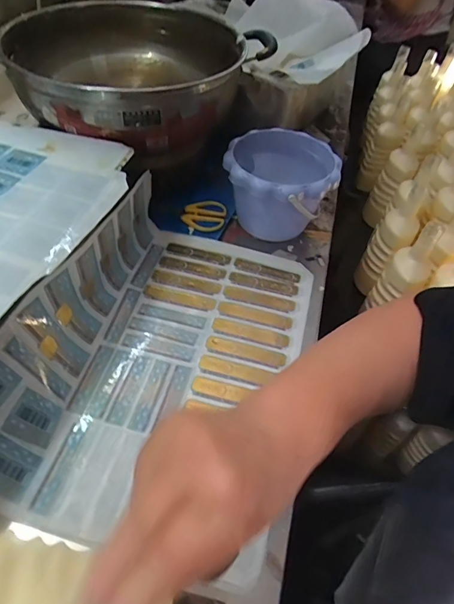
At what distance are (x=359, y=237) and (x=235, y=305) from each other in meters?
0.758

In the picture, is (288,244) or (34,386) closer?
(34,386)

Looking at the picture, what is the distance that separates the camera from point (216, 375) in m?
0.471

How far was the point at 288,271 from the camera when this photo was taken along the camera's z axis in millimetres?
588

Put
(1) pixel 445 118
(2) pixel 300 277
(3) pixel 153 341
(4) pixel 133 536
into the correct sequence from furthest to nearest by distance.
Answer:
(1) pixel 445 118, (2) pixel 300 277, (3) pixel 153 341, (4) pixel 133 536

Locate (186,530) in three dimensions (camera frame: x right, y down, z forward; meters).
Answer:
(-0.019, 0.105, 0.194)

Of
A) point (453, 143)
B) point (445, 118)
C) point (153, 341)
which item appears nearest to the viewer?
point (153, 341)

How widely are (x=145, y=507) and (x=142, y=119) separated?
0.443 meters

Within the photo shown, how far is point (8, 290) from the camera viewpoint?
0.364 metres

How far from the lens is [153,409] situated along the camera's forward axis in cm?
44.1

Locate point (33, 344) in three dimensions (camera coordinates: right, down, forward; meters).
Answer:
(-0.188, 0.042, 0.412)

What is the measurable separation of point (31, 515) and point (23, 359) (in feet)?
0.450

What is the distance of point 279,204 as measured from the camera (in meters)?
0.545

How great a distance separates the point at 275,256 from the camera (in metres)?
0.602

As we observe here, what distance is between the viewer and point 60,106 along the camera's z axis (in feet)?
1.640

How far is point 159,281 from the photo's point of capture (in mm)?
558

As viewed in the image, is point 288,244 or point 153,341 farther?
point 288,244

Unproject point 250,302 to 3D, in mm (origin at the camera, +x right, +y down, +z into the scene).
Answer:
(30, 0, 545)

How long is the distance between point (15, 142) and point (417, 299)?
48.7 centimetres

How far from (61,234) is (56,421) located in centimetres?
18.5

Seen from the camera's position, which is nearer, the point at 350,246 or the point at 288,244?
the point at 288,244

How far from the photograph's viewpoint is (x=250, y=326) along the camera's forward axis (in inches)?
20.47

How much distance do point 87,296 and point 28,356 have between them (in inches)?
4.06
